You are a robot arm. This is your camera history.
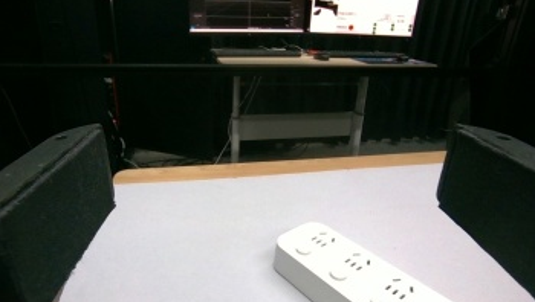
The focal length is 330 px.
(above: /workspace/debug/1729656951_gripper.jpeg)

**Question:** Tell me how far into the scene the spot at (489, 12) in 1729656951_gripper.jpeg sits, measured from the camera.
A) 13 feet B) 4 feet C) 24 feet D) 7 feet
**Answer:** D

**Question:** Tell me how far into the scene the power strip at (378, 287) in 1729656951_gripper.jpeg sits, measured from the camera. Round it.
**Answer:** 1 foot

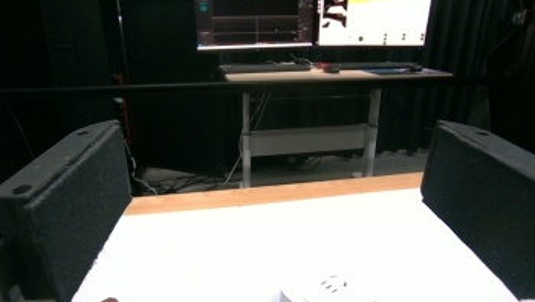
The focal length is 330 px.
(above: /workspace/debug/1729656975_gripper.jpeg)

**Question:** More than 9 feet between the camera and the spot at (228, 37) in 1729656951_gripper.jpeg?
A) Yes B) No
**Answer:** B

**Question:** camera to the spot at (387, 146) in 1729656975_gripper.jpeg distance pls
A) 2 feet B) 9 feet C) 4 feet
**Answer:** B

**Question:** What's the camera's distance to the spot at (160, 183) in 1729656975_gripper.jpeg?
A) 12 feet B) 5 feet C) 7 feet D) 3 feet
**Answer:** C

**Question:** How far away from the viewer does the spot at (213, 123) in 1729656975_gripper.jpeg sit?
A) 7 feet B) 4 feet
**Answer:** A

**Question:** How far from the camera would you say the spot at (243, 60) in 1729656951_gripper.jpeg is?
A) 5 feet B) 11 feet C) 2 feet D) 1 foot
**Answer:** A

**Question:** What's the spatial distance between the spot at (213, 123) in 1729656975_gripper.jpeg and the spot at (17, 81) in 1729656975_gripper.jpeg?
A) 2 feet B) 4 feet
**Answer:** B

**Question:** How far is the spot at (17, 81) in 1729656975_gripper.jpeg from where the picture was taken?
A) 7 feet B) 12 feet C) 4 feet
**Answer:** C

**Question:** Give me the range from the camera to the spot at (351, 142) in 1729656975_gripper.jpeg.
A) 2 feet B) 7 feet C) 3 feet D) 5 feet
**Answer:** B

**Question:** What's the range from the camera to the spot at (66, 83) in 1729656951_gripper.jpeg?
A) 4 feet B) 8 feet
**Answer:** A

